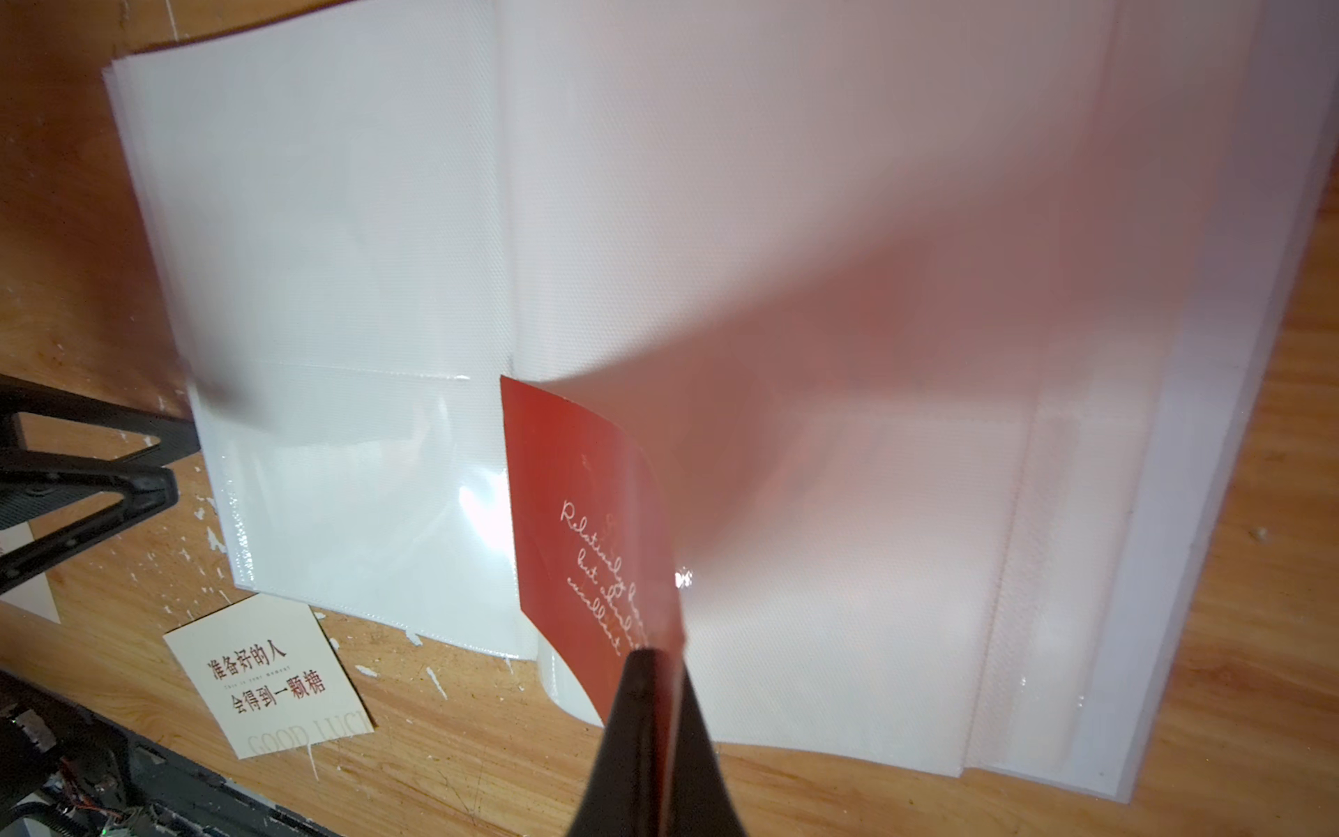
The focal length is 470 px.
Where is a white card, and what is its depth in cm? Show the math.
Location: (258, 660)
Edge pixels: (228, 607), (304, 746)
Size in the image = sqrt((304 - 228)**2 + (746 - 607)**2) = 158 px
True size ~ 9.4 cm
Distance from the camera = focal length * true size / size in the image = 470 * 9.4 / 158 = 28.0 cm
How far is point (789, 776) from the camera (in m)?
0.199
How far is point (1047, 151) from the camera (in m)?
0.125
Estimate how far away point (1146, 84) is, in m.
0.117
